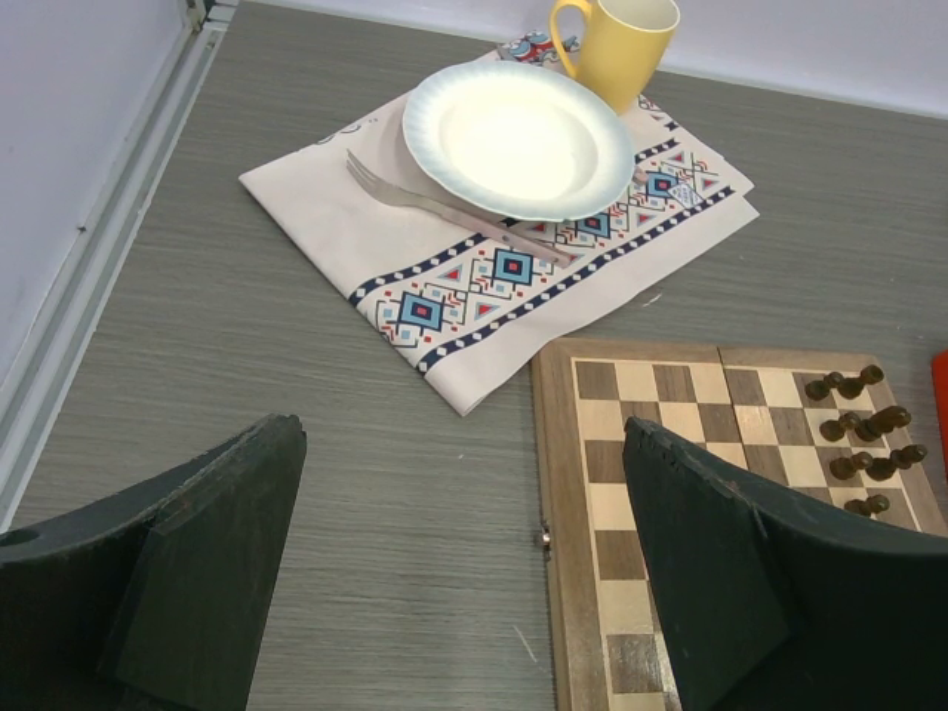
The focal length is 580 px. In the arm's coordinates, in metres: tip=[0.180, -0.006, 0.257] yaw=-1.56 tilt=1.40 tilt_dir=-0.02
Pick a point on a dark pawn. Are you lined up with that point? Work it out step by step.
Dark pawn: pixel (850, 388)
Where the gripper would land if it went straight down: (413, 584)
Error right in the picture ≈ 0.324 m
Error up in the picture ≈ 0.138 m
Picture right, in the arm's axes = (cos(yaw), sin(yaw)) = (cos(-1.56), sin(-1.56)) = (0.011, -1.000)
Picture up, in the arm's axes = (-sin(yaw), cos(yaw)) = (1.000, 0.011)
Move = error right × picture right + error up × picture up = 0.324 × (0.011, -1.000) + 0.138 × (1.000, 0.011) = (0.142, -0.322) m
Goal = tip + move = (0.180, -0.006) + (0.142, -0.322) = (0.322, -0.328) m
Length of the move = √(0.142² + (-0.322)²) = 0.352 m
Lined up (within 0.02 m)? 0.352 ≥ 0.02, so no
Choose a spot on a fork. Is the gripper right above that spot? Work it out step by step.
Fork: pixel (393, 196)
Where the gripper would land if it went straight down: (413, 584)
Error right in the picture ≈ -0.031 m
Error up in the picture ≈ 0.306 m
Picture right, in the arm's axes = (cos(yaw), sin(yaw)) = (cos(-1.56), sin(-1.56)) = (0.011, -1.000)
Picture up, in the arm's axes = (-sin(yaw), cos(yaw)) = (1.000, 0.011)
Move = error right × picture right + error up × picture up = -0.031 × (0.011, -1.000) + 0.306 × (1.000, 0.011) = (0.306, 0.034) m
Goal = tip + move = (0.180, -0.006) + (0.306, 0.034) = (0.486, 0.028) m
Length of the move = √(0.306² + 0.034²) = 0.308 m
Lined up (within 0.02 m)? 0.308 ≥ 0.02, so no
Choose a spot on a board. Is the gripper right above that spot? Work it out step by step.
Board: pixel (735, 400)
Where the gripper would land if it went straight down: (413, 584)
Error right in the picture ≈ 0.230 m
Error up in the picture ≈ 0.127 m
Picture right, in the arm's axes = (cos(yaw), sin(yaw)) = (cos(-1.56), sin(-1.56)) = (0.011, -1.000)
Picture up, in the arm's axes = (-sin(yaw), cos(yaw)) = (1.000, 0.011)
Move = error right × picture right + error up × picture up = 0.230 × (0.011, -1.000) + 0.127 × (1.000, 0.011) = (0.130, -0.229) m
Goal = tip + move = (0.180, -0.006) + (0.130, -0.229) = (0.310, -0.235) m
Length of the move = √(0.130² + (-0.229)²) = 0.263 m
Lined up (within 0.02 m)? 0.263 ≥ 0.02, so no
